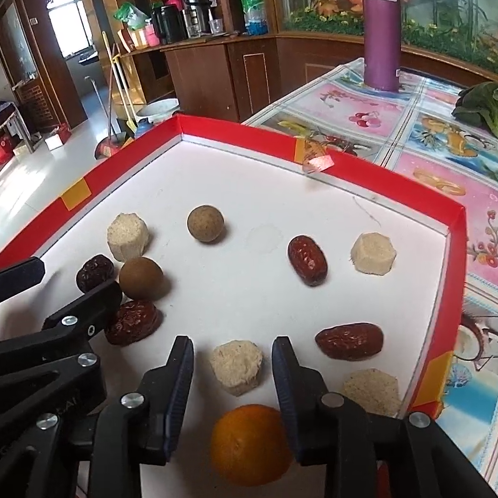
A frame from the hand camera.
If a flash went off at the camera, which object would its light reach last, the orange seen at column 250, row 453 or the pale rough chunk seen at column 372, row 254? the pale rough chunk
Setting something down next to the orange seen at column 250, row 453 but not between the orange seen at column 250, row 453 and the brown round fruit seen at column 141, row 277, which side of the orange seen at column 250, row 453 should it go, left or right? right
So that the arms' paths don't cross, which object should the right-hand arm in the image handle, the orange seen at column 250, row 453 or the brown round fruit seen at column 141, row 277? the orange
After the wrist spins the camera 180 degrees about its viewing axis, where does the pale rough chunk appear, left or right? left
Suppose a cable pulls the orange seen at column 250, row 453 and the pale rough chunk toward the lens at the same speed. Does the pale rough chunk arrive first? no
